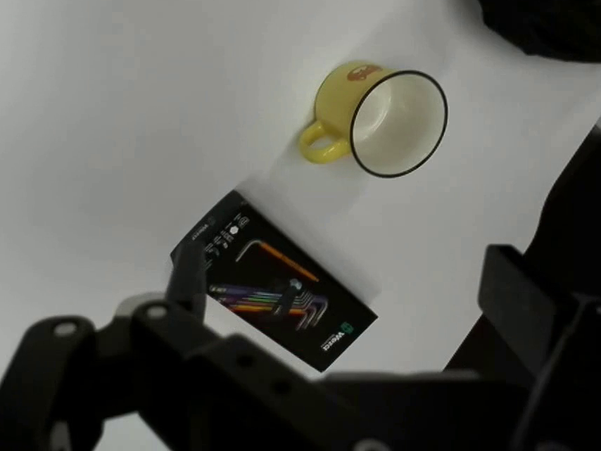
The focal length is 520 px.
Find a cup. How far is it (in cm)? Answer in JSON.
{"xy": [379, 108], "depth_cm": 52.6}
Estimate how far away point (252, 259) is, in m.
0.52
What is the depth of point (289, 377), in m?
0.09
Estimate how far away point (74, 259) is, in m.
0.49
